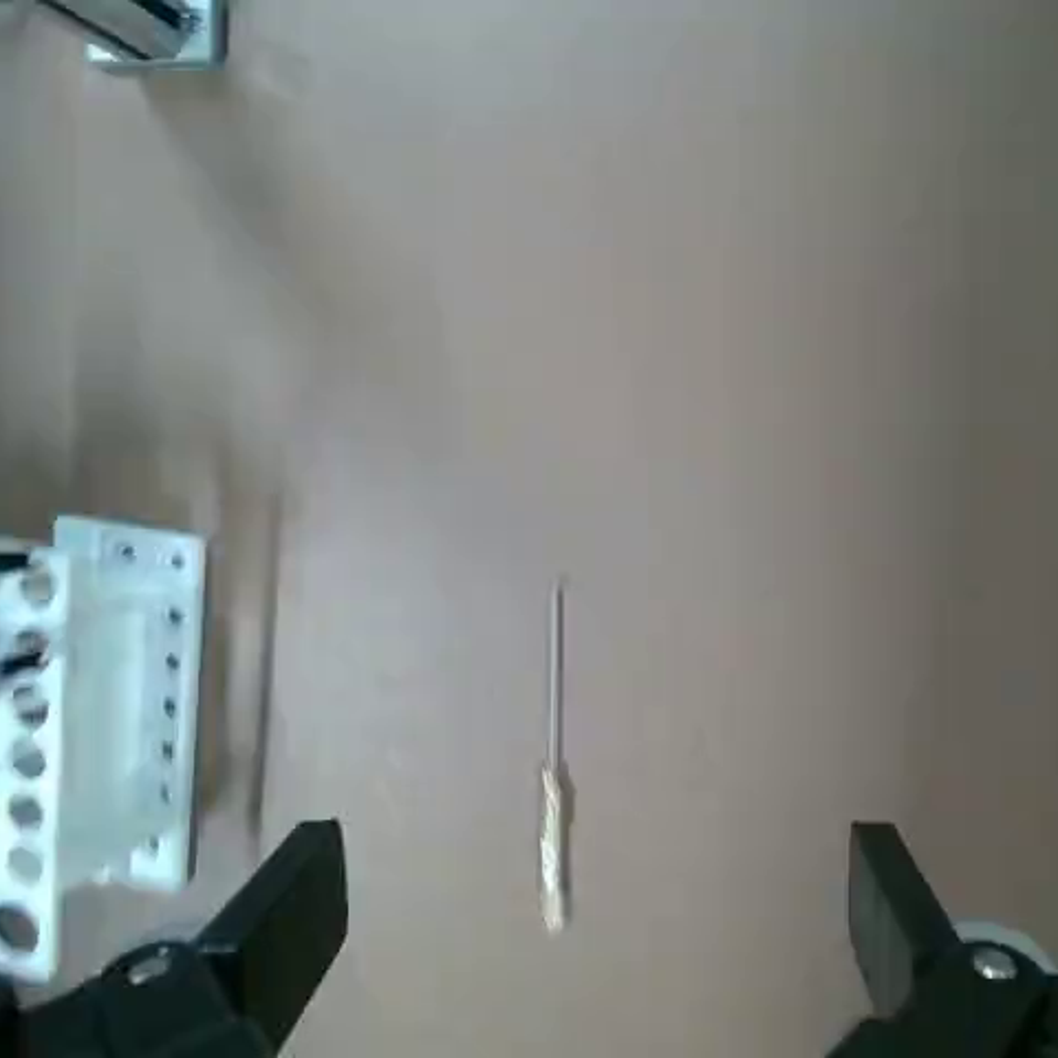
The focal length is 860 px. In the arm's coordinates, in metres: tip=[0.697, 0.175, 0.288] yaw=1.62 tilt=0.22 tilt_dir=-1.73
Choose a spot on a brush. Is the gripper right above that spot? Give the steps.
Brush: at (556, 774)
Going straight down, the gripper lands at: (755, 598)
Offset right in the picture ≈ -0.109 m
Offset up in the picture ≈ -0.100 m
Picture right, in the arm's axes = (cos(yaw), sin(yaw)) = (cos(1.62), sin(1.62)) = (-0.049, 0.999)
Picture up, in the arm's axes = (-sin(yaw), cos(yaw)) = (-0.999, -0.049)
Move = offset right × picture right + offset up × picture up = -0.109 × (-0.049, 0.999) + (-0.100) × (-0.999, -0.049) = (0.105, -0.104) m
Target = tip + move = (0.697, 0.175) + (0.105, -0.104) = (0.802, 0.071) m
Length of the move = √(0.105² + (-0.104)²) = 0.148 m
Lined up (within 0.02 m)? 0.148 ≥ 0.02, so no
